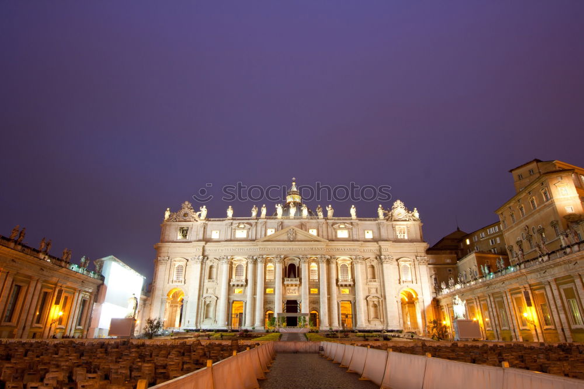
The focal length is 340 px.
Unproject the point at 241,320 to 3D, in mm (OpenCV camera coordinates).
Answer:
(-9022, 22581, 60906)

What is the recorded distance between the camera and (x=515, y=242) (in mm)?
48219

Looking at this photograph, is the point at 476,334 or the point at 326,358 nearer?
the point at 326,358

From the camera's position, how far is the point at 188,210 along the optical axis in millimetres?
68750

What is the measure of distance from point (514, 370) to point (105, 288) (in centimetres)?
5326

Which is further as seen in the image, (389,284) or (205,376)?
(389,284)

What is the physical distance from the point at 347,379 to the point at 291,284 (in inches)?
1947

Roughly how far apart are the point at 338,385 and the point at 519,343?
1971 cm

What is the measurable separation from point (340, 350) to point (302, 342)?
974cm

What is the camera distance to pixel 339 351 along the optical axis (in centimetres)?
1892

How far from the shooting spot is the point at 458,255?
7125cm

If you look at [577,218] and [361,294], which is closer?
[577,218]

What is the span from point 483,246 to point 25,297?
6894 cm

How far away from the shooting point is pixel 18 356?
11625mm

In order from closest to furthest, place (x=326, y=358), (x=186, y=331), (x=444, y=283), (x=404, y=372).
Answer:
(x=404, y=372)
(x=326, y=358)
(x=186, y=331)
(x=444, y=283)

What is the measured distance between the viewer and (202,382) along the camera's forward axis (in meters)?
7.04

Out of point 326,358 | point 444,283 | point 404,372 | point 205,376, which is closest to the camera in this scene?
point 205,376

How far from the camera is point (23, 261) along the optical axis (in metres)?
32.8

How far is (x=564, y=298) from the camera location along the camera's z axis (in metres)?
30.4

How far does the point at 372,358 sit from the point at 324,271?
48796mm

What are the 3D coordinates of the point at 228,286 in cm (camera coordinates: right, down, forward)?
(-1157, 1664, 6169)

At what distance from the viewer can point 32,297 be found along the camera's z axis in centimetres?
3459

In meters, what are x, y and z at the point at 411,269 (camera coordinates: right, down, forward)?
(22.35, 14.04, 63.81)
